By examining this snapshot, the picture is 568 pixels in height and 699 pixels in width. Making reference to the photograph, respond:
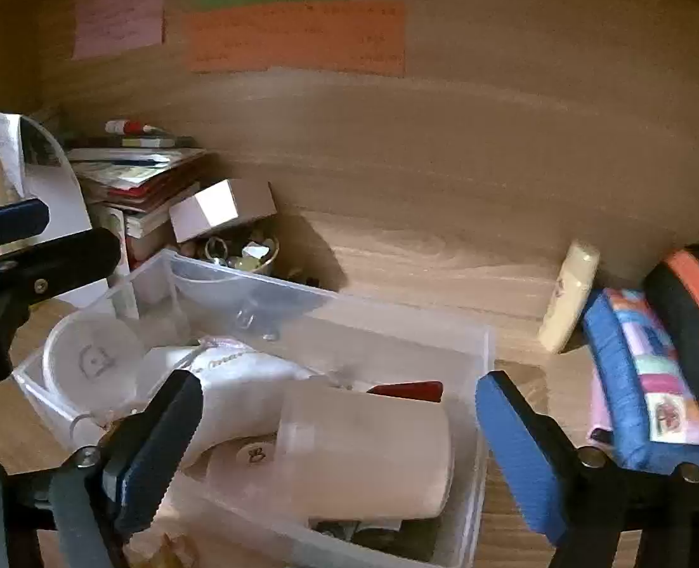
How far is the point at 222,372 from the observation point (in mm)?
180

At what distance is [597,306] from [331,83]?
0.974 feet

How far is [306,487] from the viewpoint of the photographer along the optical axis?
0.429ft

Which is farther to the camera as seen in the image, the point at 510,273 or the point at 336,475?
the point at 510,273

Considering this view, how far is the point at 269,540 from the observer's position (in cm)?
14.7

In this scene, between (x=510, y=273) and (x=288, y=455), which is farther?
(x=510, y=273)

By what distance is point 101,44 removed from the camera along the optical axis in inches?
12.46

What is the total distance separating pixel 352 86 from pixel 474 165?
0.12m

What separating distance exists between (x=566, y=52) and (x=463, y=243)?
197 millimetres

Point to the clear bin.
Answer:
(470, 360)

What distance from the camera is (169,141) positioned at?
1.070 ft

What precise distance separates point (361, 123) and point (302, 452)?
0.891 feet

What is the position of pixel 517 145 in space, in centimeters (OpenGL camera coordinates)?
(14.0, 11.4, -29.1)

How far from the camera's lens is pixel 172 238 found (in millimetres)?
343

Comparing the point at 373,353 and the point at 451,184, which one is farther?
the point at 451,184

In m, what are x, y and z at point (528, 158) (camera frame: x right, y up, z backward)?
(0.151, 0.104, -0.294)

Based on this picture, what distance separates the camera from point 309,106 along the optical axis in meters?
0.32

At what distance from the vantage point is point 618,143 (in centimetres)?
26.0
